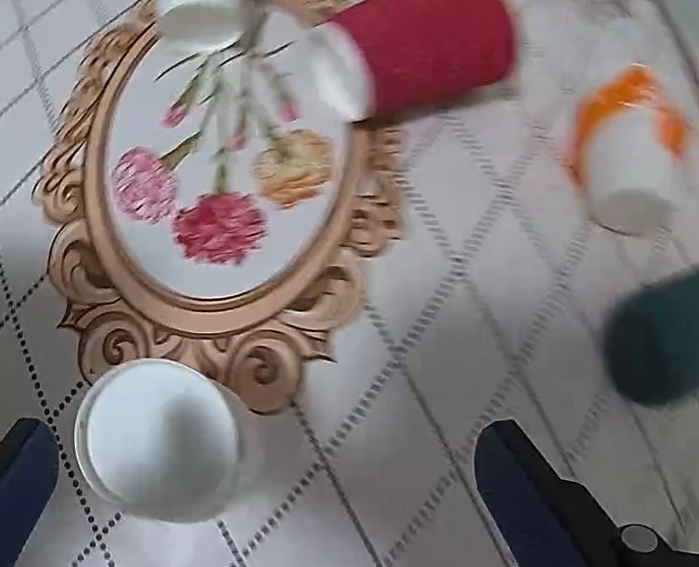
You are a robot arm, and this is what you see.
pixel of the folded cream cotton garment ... No folded cream cotton garment visible
red cup position in the image ... (421, 50)
point (535, 387) range from camera ... 25.8 centimeters
